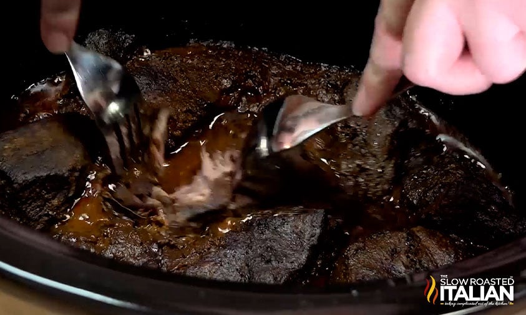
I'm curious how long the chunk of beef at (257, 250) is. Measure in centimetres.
At full length, the chunk of beef at (257, 250) measures close to 8.0 centimeters.
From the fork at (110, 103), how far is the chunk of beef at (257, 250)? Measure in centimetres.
The 3D distance between the fork at (110, 103) and the chunk of beef at (257, 250) comes to 12.0 centimeters.
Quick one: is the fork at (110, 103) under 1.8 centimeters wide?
No.
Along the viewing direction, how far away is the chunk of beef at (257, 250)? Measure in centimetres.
In camera coordinates, the chunk of beef at (257, 250) has a depth of 40.3 centimeters.
